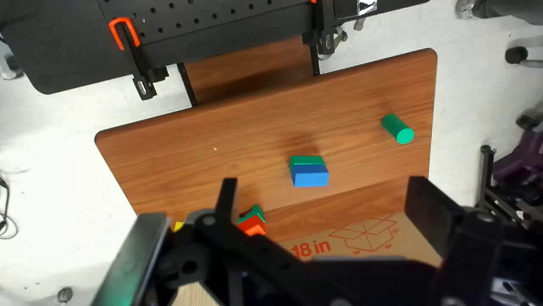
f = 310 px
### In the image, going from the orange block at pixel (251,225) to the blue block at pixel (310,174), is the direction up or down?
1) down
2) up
2) up

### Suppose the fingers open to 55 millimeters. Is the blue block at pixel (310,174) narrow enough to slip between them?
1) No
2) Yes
2) Yes

